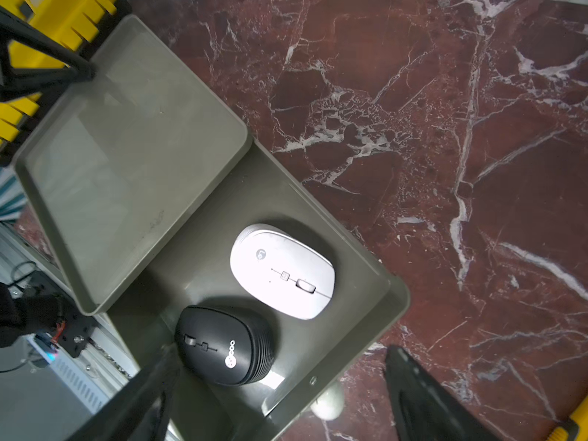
Prompt: Tell me how much farther the gripper must advance to line up with the white mouse. [centimeters] Use a full sentence.
Response: The approach-axis offset between the TCP and the white mouse is 10.5 cm.

Prompt: Does the extended centerline of the gripper come within 2 cm of the white mouse? Write 1 for yes and 0 for no.
Response: 0

